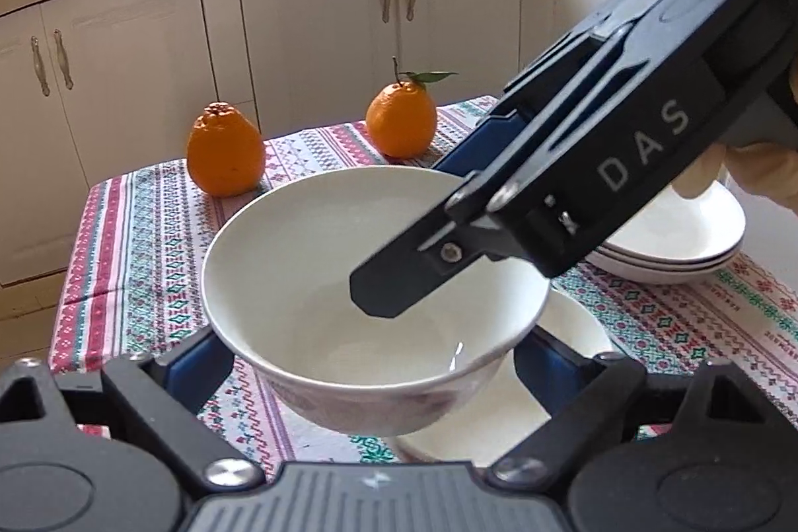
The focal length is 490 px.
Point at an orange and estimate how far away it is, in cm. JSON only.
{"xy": [224, 147], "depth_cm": 44.8}
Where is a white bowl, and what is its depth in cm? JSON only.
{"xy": [349, 371], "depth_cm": 17.3}
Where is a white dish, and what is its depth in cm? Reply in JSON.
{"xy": [676, 230], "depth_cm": 38.2}
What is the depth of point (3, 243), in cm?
101.8
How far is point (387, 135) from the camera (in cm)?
51.5
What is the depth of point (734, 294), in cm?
31.3
